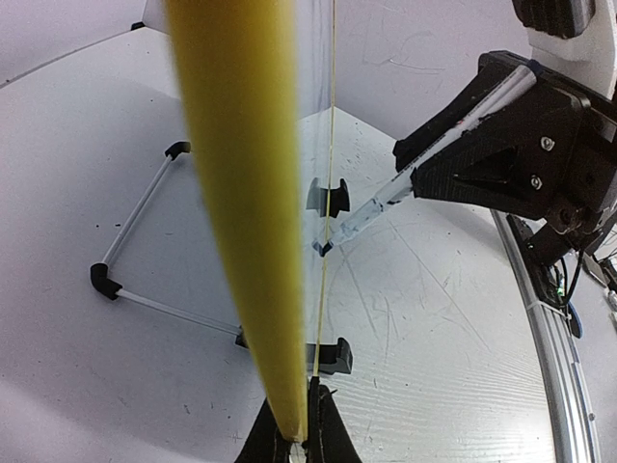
Need depth of the spot at pixel [427, 273] from the camera.
A: 4.9 in B: 12.8 in C: 7.9 in
B
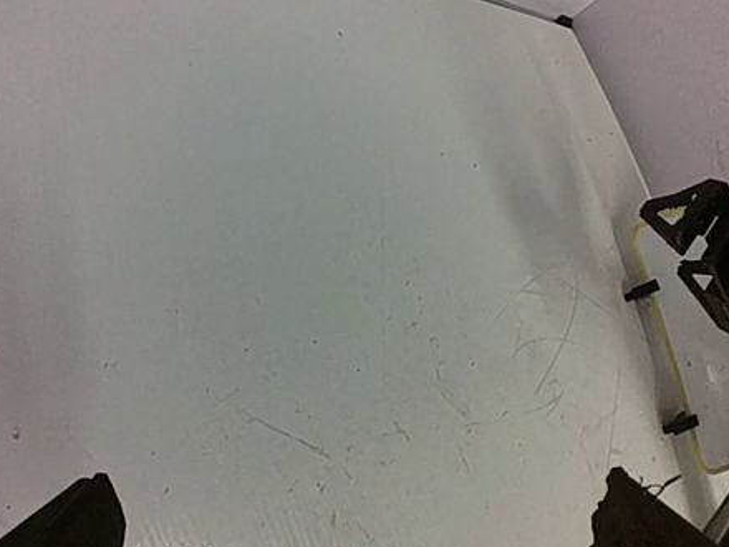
Need depth of the spot at pixel [375, 33] from the camera.
A: 36.1 in B: 124.7 in C: 67.1 in D: 19.5 in
D
